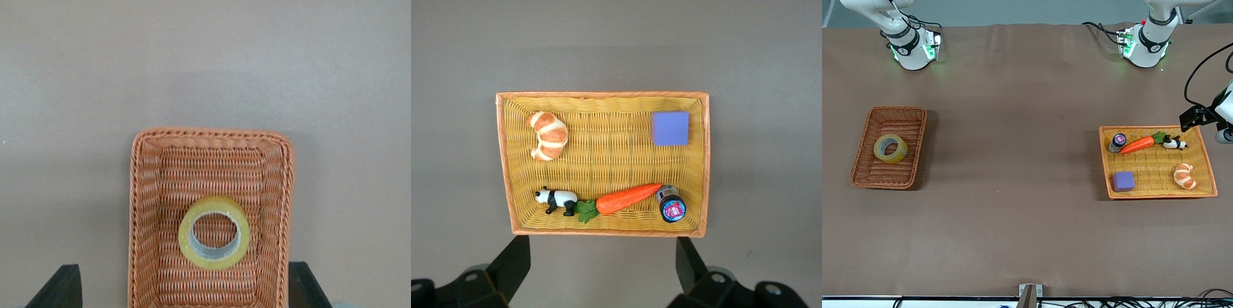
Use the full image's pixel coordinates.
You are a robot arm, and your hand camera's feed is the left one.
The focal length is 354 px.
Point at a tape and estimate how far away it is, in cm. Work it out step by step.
Position in the image: (185, 235)
Edges: (214, 196), (214, 270)
Span in the image = 270 − 196 = 74 px
Real span ≈ 11.6 cm
Distance = focal length × real span / span in the image = 354 × 11.6 / 74 = 55.5 cm
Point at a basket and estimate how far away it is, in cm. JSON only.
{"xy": [142, 230], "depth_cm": 55.5}
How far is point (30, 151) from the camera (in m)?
0.599
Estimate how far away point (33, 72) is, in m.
0.590
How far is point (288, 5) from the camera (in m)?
0.569
